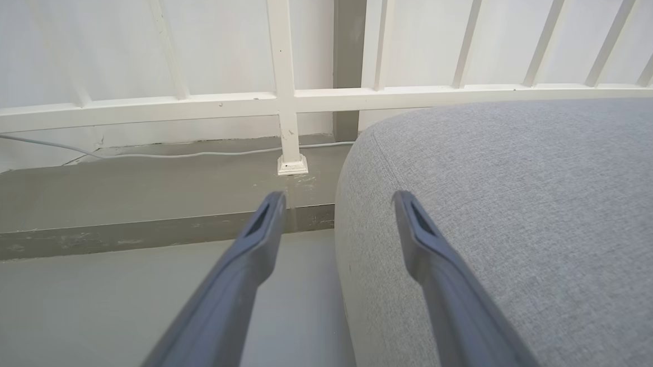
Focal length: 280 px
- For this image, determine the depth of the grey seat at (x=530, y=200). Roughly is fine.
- 0.18 metres.
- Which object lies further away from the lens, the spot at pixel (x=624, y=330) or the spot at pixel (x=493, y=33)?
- The spot at pixel (x=493, y=33).
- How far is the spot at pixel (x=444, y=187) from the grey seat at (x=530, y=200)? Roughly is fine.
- 0.06 metres.
